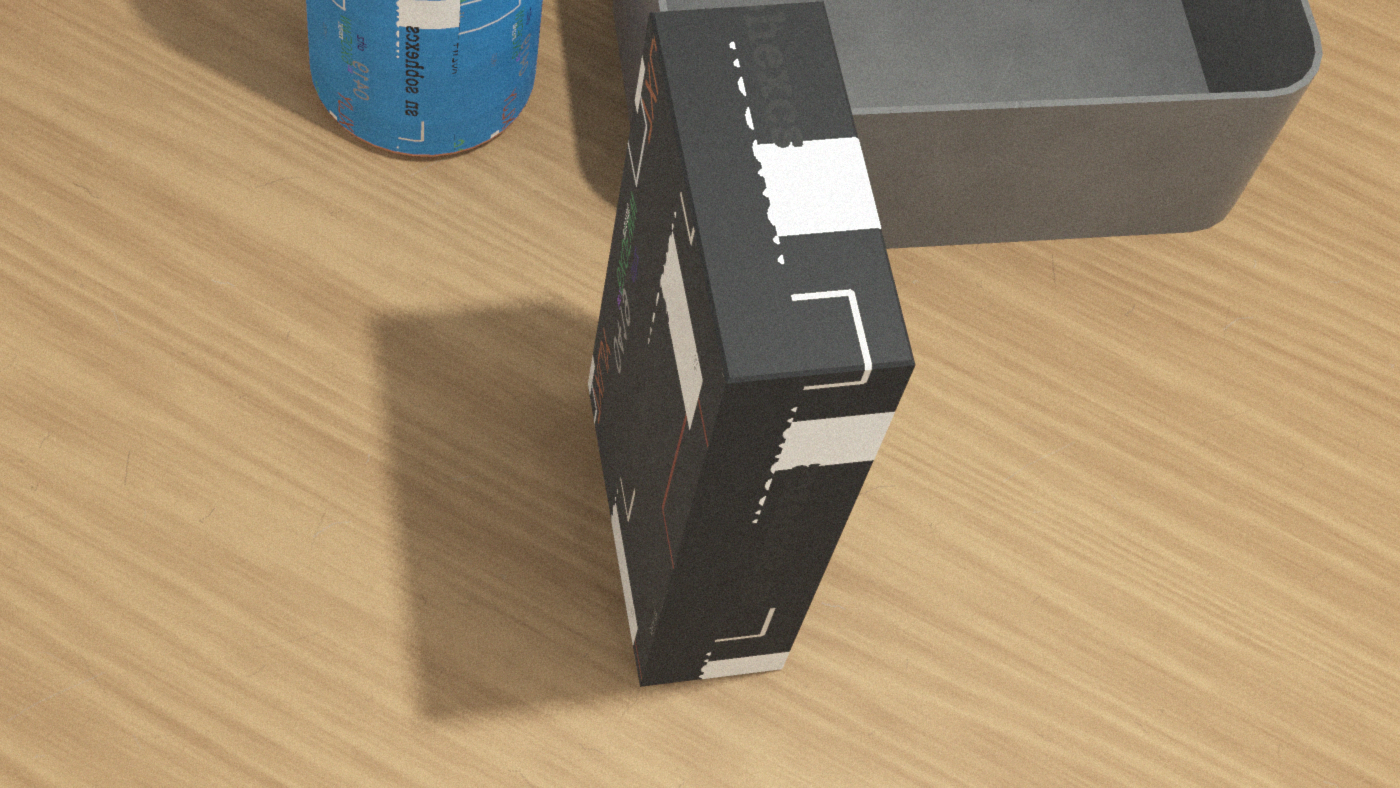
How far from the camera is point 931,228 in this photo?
61.9cm

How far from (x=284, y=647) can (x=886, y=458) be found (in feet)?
0.561

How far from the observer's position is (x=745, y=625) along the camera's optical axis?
1.722 feet

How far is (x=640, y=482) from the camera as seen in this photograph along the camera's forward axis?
51.8cm

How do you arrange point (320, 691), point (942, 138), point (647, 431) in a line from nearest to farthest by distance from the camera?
point (647, 431) < point (320, 691) < point (942, 138)

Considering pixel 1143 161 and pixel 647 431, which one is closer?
pixel 647 431

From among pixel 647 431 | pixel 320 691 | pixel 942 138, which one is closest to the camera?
pixel 647 431

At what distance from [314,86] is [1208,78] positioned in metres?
0.274

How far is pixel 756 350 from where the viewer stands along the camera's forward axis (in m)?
0.411

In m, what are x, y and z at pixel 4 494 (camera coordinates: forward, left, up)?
(0.555, 0.180, -0.026)

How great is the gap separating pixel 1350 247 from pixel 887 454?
0.166 metres

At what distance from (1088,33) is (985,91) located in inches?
1.70

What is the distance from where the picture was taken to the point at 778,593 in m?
0.510

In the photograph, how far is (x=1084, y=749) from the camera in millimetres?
559

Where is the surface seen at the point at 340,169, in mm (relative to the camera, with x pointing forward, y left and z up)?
(615, 103, 65)

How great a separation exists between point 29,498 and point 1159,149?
32.0cm

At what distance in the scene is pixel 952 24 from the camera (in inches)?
26.17

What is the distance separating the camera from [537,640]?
0.554 metres

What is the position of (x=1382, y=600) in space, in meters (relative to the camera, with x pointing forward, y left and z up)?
(0.591, -0.189, -0.057)

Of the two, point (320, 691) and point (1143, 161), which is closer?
point (320, 691)

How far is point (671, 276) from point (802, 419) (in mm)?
47

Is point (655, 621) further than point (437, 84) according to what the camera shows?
No

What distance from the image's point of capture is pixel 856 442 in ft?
1.450
